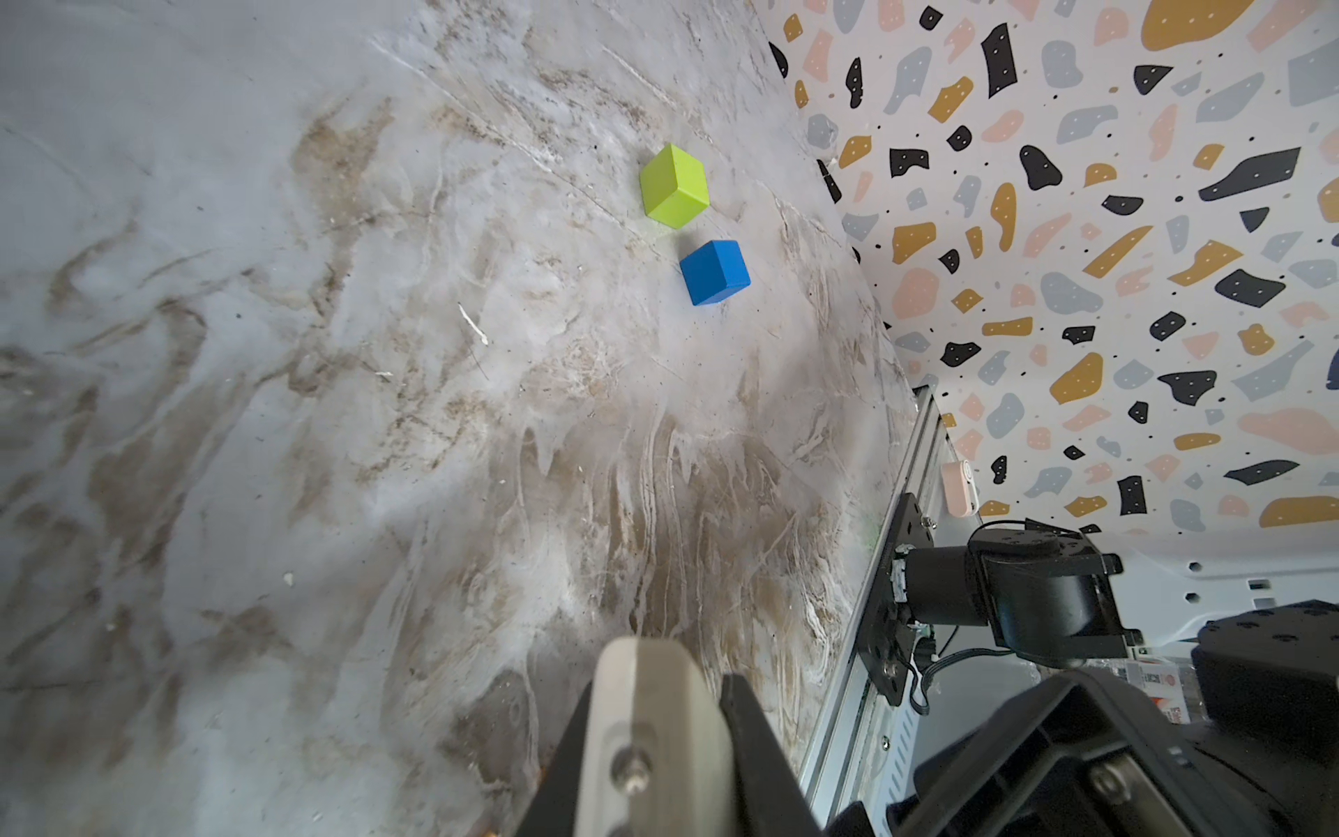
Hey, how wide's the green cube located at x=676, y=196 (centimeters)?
4.4
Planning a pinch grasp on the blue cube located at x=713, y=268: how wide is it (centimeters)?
3.9
